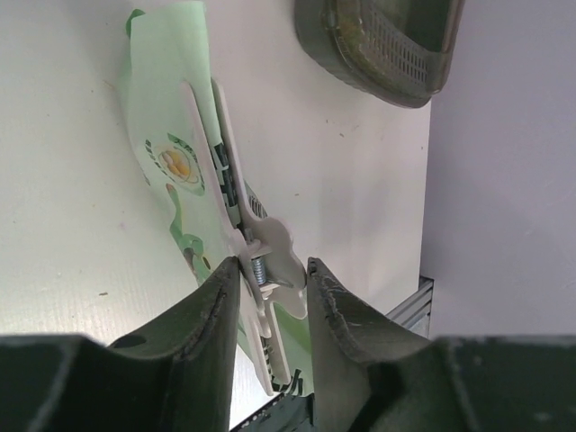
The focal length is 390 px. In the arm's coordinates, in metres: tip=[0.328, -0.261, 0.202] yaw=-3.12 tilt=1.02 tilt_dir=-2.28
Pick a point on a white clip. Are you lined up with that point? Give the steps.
White clip: pixel (268, 245)
Going straight down, the gripper lands at: (273, 263)
Gap right in the picture ~ 0.000 m
Gap up in the picture ~ 0.007 m
Picture right, in the arm's axes = (cos(yaw), sin(yaw)) = (cos(-3.12), sin(-3.12)) = (-1.000, -0.022)
Picture up, in the arm's axes = (-sin(yaw), cos(yaw)) = (0.022, -1.000)
Move = gap right * picture right + gap up * picture up = 0.000 * (-1.000, -0.022) + 0.007 * (0.022, -1.000) = (0.000, -0.007) m
New position = tip + move = (0.328, -0.261) + (0.000, -0.007) = (0.328, -0.268) m
Length of the move = sqrt(0.000**2 + (-0.007)**2) = 0.007 m
Lined up (within 0.02 m)? 0.007 < 0.02, so yes
